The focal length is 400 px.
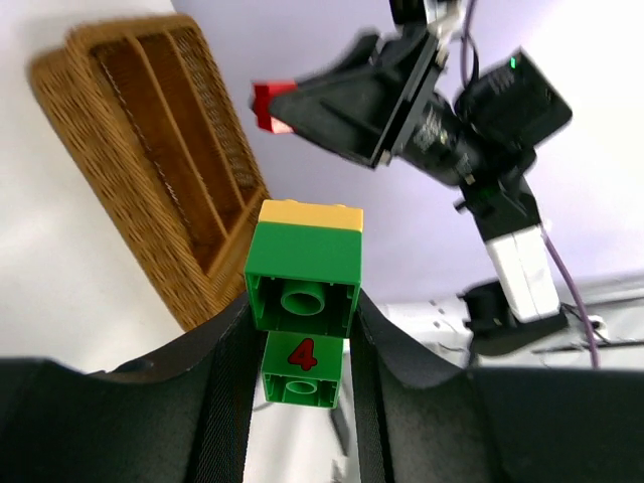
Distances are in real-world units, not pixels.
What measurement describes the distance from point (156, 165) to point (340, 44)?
0.38 m

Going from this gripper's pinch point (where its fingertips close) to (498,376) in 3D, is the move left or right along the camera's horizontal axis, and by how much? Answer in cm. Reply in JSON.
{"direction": "right", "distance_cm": 2.1}

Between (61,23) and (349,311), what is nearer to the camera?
(349,311)

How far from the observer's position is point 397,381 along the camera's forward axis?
62 millimetres

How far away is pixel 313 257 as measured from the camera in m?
0.11

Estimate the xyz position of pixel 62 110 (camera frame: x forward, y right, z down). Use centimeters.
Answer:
(35.1, -23.2, -12.0)

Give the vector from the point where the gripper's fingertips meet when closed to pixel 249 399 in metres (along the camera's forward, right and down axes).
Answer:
(-0.032, -0.016, 0.029)

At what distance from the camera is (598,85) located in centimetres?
62.8

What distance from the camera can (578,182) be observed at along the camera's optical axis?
2.353ft

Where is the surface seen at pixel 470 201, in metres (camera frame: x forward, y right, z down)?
(0.366, 0.140, -0.039)

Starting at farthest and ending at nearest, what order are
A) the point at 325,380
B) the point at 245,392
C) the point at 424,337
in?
1. the point at 424,337
2. the point at 325,380
3. the point at 245,392

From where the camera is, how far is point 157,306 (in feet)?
1.48

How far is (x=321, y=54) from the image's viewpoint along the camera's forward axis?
67.0 cm

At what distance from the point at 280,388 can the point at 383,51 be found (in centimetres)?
23.4

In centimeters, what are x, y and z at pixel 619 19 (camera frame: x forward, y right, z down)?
(57.8, 44.2, -33.2)

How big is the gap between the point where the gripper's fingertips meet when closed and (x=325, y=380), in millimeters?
41

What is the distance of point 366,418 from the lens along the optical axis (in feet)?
0.27

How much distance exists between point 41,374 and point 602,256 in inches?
38.06

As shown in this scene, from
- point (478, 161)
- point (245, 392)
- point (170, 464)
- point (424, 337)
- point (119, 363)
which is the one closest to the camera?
point (170, 464)

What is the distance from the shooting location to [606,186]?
716 millimetres

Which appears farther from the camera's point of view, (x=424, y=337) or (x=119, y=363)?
(x=424, y=337)

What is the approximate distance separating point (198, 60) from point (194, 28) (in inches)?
1.66

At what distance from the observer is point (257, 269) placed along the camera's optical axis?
0.337 ft

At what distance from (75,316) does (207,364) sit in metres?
0.33

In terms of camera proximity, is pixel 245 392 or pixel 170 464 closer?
pixel 170 464

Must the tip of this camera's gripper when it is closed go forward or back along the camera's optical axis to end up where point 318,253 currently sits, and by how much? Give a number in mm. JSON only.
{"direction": "back", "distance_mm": 42}

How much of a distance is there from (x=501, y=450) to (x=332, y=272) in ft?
0.24
